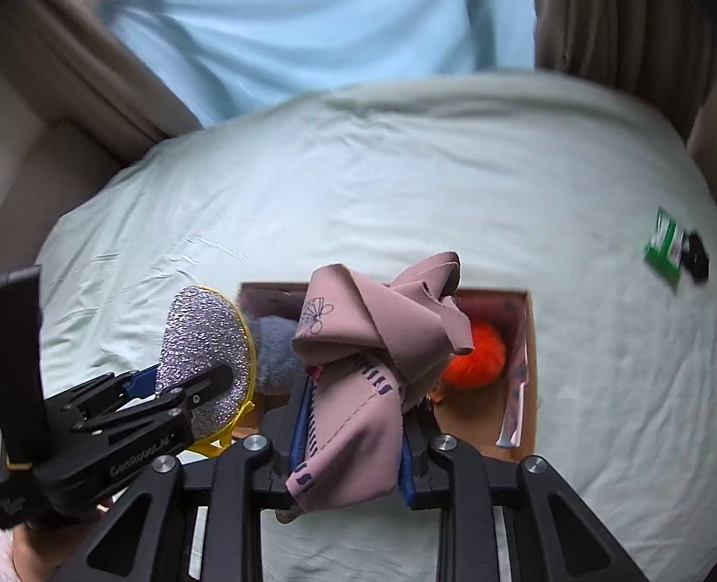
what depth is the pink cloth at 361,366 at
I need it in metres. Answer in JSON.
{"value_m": 0.092}

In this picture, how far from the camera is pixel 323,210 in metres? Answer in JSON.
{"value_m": 0.480}

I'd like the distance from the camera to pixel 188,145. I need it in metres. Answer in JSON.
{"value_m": 0.761}

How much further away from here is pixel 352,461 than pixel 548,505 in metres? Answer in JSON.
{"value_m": 0.027}

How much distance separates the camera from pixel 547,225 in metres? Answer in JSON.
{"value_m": 0.360}

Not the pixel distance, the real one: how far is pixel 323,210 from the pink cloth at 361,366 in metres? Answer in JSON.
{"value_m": 0.421}

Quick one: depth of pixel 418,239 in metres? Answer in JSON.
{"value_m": 0.407}

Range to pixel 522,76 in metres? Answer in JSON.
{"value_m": 0.451}

